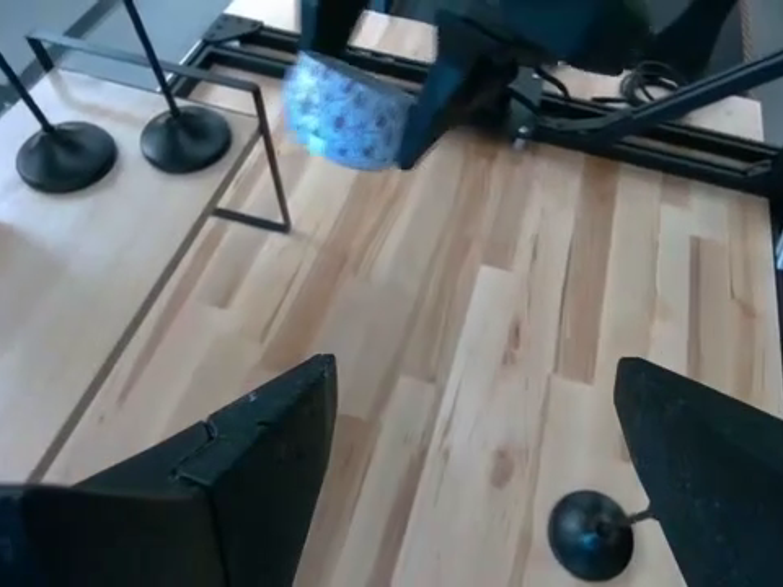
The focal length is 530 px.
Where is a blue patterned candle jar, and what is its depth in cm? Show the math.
Location: (346, 108)
Endpoints: (284, 87), (400, 140)
Span in pixels = sqrt((400 - 284)**2 + (140 - 87)**2) = 128 px
True span ~ 5.4 cm
Depth = focal length * true span / span in pixels = 530 * 5.4 / 128 = 22.4 cm
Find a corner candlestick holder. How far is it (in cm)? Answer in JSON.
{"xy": [66, 155], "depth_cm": 38.9}
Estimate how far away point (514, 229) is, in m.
0.595
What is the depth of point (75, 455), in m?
0.436
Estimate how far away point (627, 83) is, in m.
0.723
